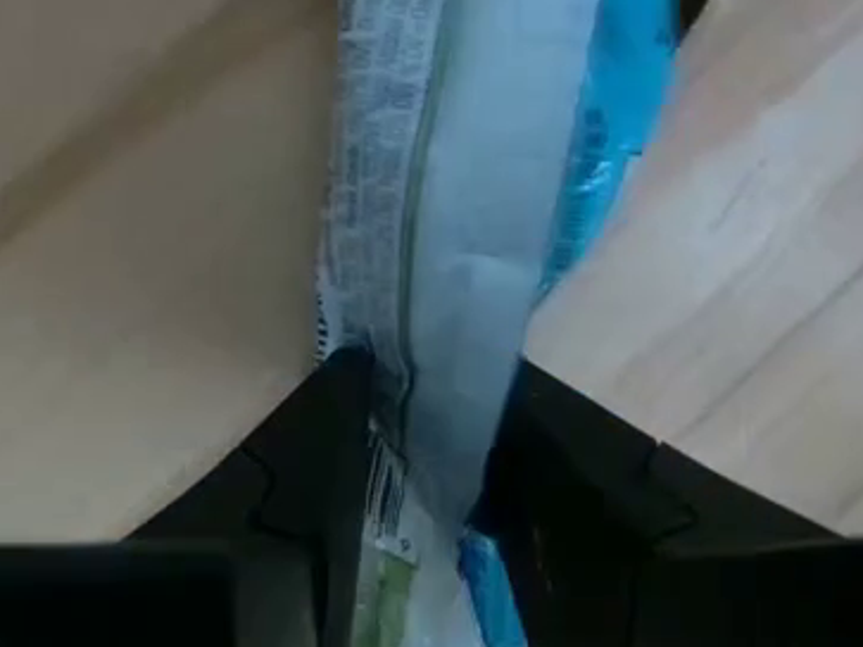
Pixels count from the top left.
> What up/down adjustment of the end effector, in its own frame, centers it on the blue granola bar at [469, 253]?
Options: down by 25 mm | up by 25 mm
up by 25 mm
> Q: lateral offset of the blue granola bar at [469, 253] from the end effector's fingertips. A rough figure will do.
right by 4 mm
